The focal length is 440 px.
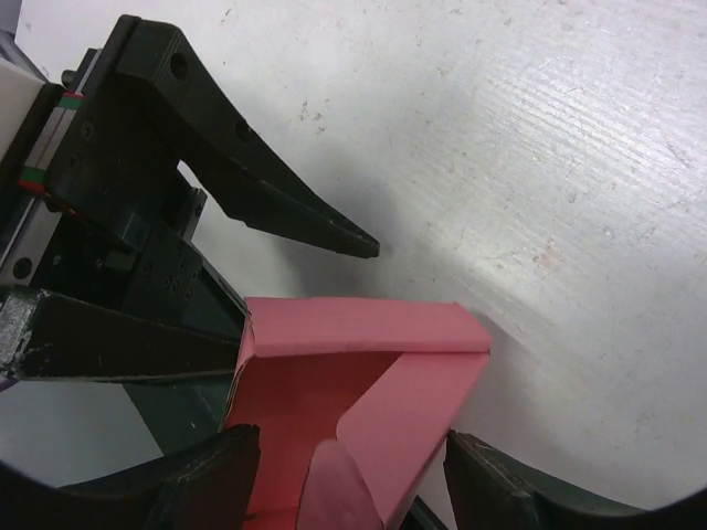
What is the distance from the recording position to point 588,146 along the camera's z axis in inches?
6.25

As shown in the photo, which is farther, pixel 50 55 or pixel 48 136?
pixel 50 55

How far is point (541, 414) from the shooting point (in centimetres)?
16.9

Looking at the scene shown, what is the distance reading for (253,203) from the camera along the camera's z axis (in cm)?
18.3

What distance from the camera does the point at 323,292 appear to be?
232 mm

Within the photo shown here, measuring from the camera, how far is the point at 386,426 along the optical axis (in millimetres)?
118

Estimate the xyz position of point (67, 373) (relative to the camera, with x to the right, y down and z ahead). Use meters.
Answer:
(-0.072, 0.028, 0.110)

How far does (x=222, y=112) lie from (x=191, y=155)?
21 mm

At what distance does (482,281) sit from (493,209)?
1.19 inches

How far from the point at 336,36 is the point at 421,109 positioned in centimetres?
6.8

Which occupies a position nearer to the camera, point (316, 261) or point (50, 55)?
point (316, 261)

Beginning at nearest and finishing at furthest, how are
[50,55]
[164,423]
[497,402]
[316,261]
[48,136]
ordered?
[48,136] → [497,402] → [316,261] → [164,423] → [50,55]

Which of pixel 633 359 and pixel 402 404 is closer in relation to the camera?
pixel 402 404

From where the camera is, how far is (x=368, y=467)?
109 millimetres

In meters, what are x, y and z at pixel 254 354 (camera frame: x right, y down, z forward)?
(-0.027, 0.026, 0.122)

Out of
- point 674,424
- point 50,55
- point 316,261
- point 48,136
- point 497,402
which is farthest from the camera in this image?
point 50,55

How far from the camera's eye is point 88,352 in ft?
0.376

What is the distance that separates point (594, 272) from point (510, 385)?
55 millimetres

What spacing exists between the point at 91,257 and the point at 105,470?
321 mm

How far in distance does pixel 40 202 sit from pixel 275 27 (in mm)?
185

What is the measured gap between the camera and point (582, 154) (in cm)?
16.0

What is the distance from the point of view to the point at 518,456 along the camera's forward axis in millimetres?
174

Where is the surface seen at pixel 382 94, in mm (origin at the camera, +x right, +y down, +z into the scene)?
(15, -82, 209)
